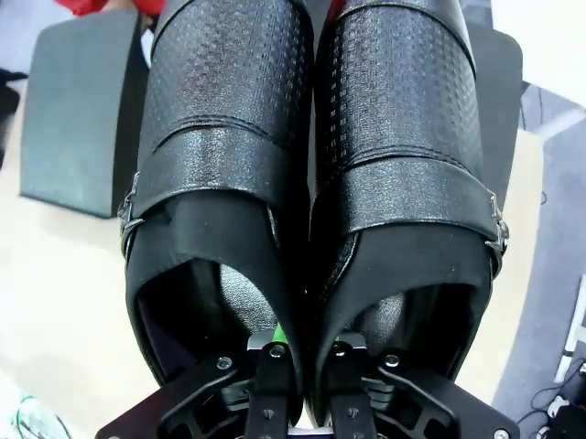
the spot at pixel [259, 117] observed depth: 106 millimetres
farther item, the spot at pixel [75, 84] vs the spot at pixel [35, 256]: the spot at pixel [35, 256]
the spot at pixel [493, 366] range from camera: 318 millimetres
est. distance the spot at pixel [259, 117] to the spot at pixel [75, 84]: 359 millimetres
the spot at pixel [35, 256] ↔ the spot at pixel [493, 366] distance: 686 millimetres
